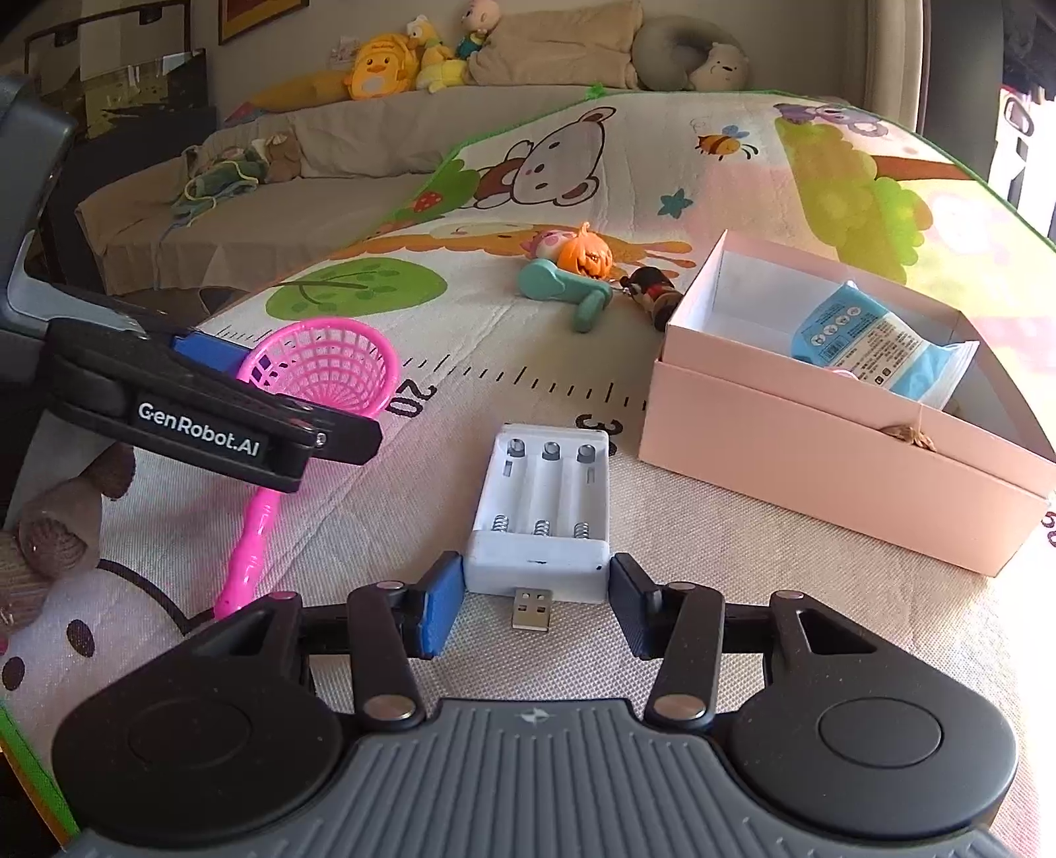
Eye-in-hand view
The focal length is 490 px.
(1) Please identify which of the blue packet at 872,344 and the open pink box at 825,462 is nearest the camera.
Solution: The open pink box
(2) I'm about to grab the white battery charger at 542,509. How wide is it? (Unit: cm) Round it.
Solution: Approximately 4 centimeters
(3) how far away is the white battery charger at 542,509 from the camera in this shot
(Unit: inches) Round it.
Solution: Approximately 6 inches
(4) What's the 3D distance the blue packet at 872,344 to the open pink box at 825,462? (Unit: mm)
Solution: Approximately 97 millimeters
